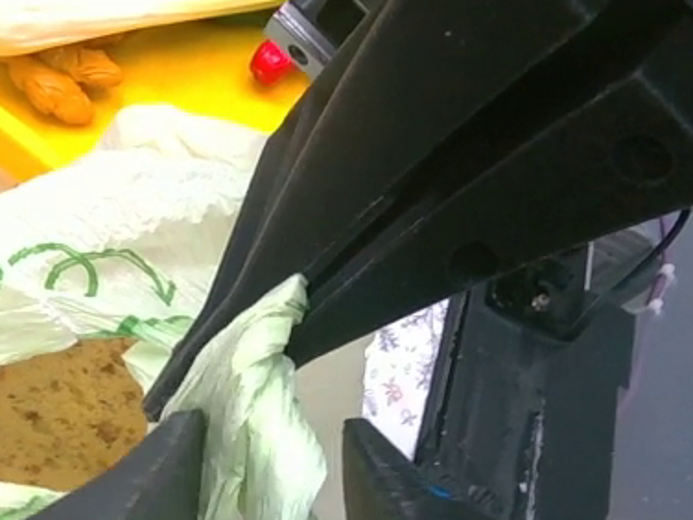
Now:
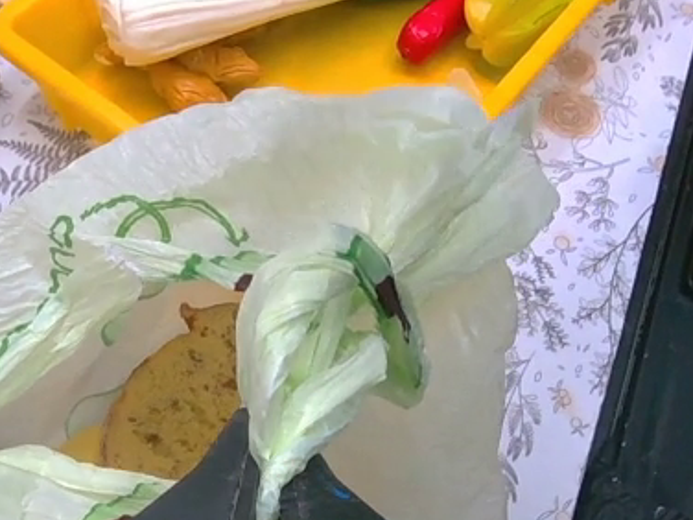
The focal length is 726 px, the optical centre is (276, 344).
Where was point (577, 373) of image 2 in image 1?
[406, 371]
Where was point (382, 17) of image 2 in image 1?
[232, 37]
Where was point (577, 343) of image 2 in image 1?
[406, 345]
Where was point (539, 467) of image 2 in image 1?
hidden
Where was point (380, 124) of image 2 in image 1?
hidden
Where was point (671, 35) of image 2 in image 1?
hidden
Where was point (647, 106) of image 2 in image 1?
hidden
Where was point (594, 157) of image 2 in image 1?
hidden
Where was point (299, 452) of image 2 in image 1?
moved
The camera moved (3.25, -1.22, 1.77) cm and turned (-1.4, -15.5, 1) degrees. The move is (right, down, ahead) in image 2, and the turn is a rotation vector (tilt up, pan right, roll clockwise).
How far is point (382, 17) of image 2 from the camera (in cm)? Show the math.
Match in image 1: (232, 37)
Lens distortion: small
With the camera's turn undone = (232, 37) rotated by (1.4, 15.5, -1) degrees = (426, 9)
Parallax in x = 426 − 382 = 44 px
Pixels from centre = 426 − 276 = 150 px
Depth = (focal length × move right − pixels from centre × move ahead) / parallax = (726 × 3.25 − 150 × 1.77) / 44 = (2359.5 − 265.5) / 44 = 2094 / 44 = 47.6 cm
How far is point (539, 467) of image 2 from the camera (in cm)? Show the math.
Match in image 1: hidden, so can't triangulate
Estimated depth ≈ 36.8 cm
